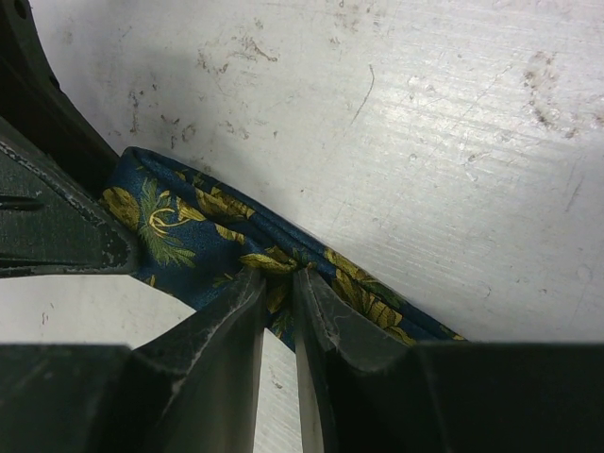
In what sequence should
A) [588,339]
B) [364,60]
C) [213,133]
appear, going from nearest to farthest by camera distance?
[588,339]
[364,60]
[213,133]

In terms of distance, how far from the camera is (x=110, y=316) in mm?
224

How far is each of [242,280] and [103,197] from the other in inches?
2.54

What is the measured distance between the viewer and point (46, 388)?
0.100 feet

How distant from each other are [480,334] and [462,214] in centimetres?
3.7

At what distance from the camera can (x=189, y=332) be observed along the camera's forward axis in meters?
0.08

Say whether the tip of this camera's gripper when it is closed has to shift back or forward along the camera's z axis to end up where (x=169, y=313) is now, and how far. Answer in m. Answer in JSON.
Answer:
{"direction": "forward", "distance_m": 0.050}

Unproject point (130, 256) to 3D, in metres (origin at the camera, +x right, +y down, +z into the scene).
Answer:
(-0.058, 0.010, 0.137)

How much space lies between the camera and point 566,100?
0.11 m

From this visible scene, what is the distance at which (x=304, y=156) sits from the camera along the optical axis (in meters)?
0.15

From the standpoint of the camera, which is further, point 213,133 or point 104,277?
point 104,277

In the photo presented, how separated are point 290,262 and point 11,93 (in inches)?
4.90

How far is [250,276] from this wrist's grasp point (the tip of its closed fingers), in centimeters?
2.1

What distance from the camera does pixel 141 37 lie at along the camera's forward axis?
0.19 metres

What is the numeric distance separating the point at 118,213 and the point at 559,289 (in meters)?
0.14

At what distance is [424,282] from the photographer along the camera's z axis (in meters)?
0.13

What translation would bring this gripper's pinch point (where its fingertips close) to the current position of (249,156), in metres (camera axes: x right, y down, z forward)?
(-0.013, -0.047, 0.017)

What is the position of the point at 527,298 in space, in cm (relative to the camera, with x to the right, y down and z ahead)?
(6.5, 2.1, 11.9)

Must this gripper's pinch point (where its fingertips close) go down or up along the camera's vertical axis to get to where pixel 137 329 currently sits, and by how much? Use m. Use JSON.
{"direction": "down", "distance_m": 0.037}

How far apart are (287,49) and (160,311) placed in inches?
5.37

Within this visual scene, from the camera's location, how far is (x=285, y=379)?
16.6 cm

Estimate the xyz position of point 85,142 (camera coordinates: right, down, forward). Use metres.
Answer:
(-0.090, -0.035, 0.165)

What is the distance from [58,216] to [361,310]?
10.5 centimetres

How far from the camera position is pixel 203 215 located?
0.15 meters

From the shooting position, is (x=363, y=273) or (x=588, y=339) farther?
(x=363, y=273)

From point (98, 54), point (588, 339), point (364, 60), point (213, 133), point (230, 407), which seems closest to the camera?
point (230, 407)

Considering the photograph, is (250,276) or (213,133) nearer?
(250,276)
